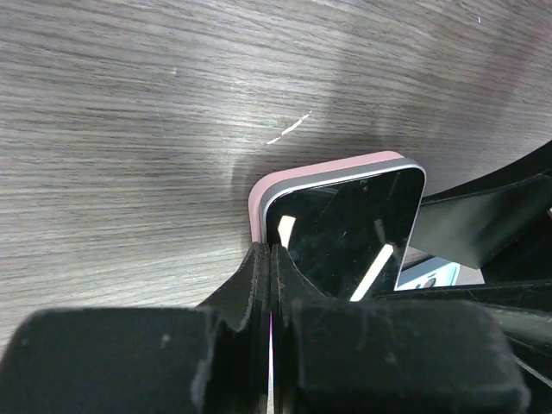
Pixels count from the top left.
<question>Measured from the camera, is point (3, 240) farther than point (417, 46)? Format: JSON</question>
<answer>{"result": false}</answer>
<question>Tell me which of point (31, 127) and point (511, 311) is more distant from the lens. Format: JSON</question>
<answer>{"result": "point (511, 311)"}</answer>
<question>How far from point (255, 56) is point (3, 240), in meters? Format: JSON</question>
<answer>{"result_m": 0.107}</answer>
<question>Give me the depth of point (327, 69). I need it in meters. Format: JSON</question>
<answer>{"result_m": 0.138}</answer>
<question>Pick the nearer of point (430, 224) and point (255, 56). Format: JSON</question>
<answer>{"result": "point (255, 56)"}</answer>
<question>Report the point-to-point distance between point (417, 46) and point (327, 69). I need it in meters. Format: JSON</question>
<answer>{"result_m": 0.050}</answer>
